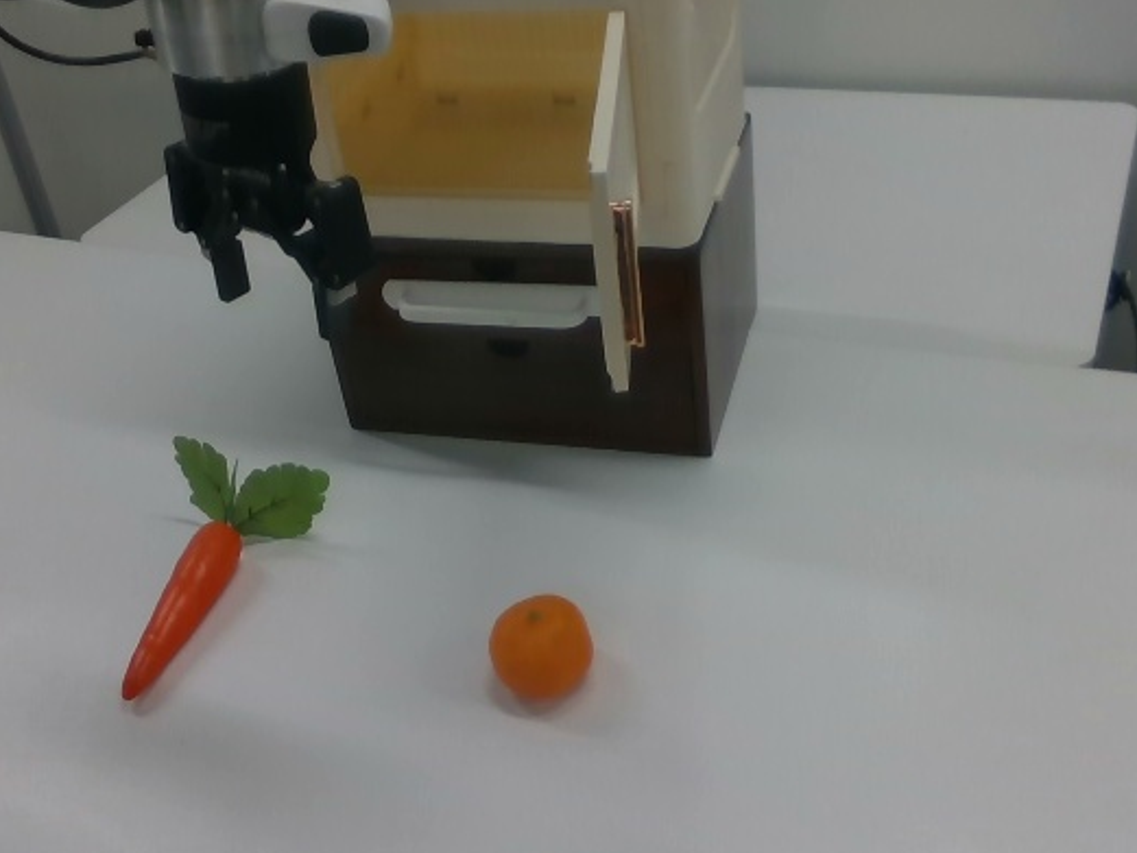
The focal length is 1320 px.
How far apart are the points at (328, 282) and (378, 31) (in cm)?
14.9
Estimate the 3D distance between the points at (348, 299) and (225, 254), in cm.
10.0
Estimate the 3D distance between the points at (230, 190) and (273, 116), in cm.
6.8
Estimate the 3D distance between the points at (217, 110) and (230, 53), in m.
0.04
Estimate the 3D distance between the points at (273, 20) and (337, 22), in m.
0.03
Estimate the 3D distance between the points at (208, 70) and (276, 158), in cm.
6.3
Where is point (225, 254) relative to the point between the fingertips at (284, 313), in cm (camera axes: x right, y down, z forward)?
-3.8, -3.8, 0.5
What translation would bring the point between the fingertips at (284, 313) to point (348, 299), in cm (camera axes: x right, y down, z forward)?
4.5, -0.6, -4.1
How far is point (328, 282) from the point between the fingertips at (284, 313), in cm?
7.0
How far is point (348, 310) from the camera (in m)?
0.80
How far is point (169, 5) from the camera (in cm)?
69.6
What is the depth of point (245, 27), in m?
0.70
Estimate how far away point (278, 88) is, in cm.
73.2
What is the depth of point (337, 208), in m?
0.75
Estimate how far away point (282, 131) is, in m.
0.74
